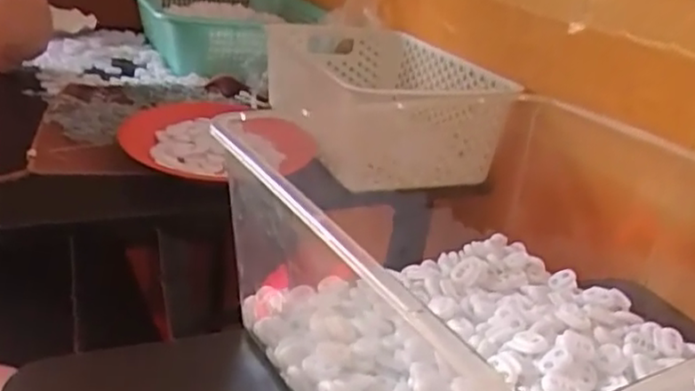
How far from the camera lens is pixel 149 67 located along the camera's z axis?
39.53 inches

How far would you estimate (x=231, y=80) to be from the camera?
887 millimetres

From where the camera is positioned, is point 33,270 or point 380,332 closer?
point 380,332

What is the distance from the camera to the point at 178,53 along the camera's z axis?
993 millimetres

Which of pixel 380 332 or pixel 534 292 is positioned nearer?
pixel 380 332

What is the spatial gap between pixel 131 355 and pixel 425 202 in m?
0.370

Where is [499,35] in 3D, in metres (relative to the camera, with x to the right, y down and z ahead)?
(0.234, -0.245, 1.037)

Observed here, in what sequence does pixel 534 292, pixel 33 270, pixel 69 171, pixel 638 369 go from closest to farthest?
pixel 638 369 < pixel 534 292 < pixel 69 171 < pixel 33 270

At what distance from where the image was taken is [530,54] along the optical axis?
1.080m

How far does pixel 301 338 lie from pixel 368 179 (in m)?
0.310

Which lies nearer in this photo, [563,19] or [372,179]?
[372,179]

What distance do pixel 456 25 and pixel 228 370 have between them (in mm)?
729

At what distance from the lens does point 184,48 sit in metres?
0.969

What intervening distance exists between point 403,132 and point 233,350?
12.84 inches

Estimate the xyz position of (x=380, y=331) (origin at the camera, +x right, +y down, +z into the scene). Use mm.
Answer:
(22, 89, 442)

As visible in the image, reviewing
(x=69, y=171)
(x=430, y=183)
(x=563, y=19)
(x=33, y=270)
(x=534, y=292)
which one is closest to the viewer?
(x=534, y=292)

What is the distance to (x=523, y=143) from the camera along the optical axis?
59.1cm

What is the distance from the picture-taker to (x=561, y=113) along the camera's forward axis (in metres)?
0.565

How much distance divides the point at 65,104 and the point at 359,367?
54.5 centimetres

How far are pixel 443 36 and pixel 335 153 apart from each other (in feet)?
1.312

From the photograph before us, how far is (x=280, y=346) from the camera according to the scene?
41.6 centimetres

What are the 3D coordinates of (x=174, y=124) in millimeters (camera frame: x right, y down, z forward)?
(-185, -76, 724)

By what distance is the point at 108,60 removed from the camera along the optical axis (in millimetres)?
1002
